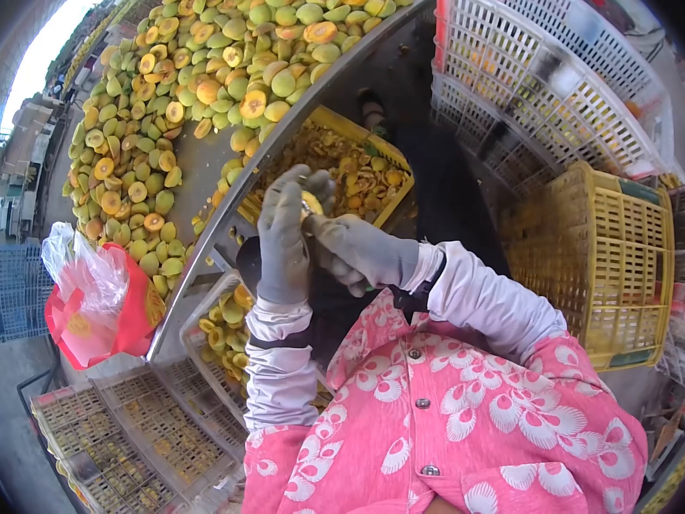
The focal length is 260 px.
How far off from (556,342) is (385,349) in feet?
0.734

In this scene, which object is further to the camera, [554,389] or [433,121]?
[433,121]

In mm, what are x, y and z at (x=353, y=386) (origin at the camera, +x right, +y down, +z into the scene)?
(15, 170, 318)

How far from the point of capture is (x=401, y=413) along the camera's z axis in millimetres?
232

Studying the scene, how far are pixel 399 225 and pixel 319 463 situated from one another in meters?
0.701

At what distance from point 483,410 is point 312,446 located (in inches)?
7.04

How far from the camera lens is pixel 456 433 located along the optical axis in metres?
0.171

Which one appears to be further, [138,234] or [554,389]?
[138,234]

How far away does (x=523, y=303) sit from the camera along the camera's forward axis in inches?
9.74

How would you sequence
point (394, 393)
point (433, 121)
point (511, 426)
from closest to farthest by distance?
point (511, 426) → point (394, 393) → point (433, 121)

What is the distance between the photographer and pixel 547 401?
155mm

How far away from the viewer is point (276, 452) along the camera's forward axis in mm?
229

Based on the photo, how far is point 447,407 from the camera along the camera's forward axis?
208 millimetres

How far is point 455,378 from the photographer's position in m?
0.236

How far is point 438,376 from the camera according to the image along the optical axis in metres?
0.252

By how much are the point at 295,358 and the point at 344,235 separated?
164 mm

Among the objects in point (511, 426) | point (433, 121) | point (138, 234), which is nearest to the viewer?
point (511, 426)

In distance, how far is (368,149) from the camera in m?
0.597

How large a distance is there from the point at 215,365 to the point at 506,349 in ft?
2.580

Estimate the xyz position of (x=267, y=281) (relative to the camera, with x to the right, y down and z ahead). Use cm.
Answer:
(-8.5, 2.7, 29.0)

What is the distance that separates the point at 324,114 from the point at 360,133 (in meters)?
0.145

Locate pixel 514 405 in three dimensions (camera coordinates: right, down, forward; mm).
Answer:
(147, 124, 162)

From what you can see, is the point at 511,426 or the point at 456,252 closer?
the point at 511,426
